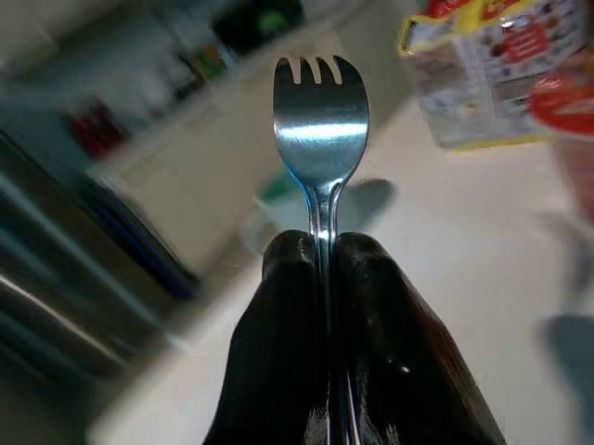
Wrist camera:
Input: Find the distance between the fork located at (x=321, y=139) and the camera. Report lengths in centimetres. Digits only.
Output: 11.1
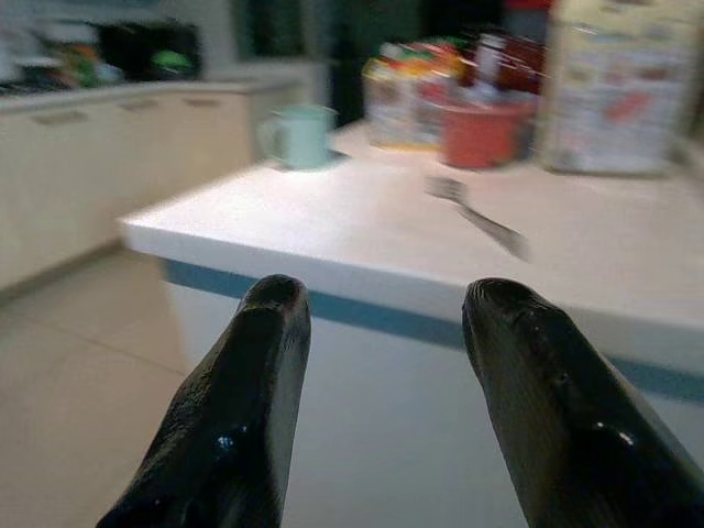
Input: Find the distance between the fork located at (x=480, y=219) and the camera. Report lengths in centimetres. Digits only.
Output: 42.3
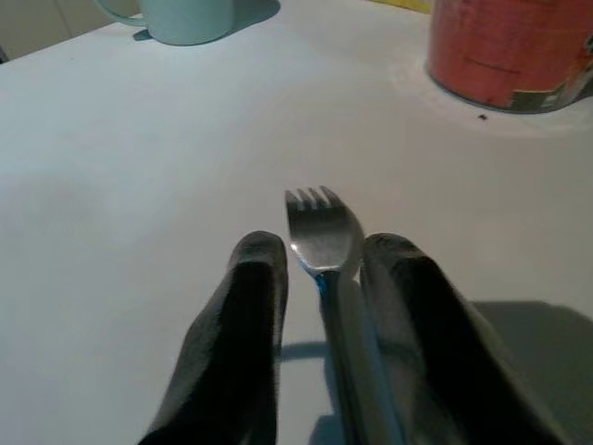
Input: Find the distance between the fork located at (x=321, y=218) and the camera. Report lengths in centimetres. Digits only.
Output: 16.6
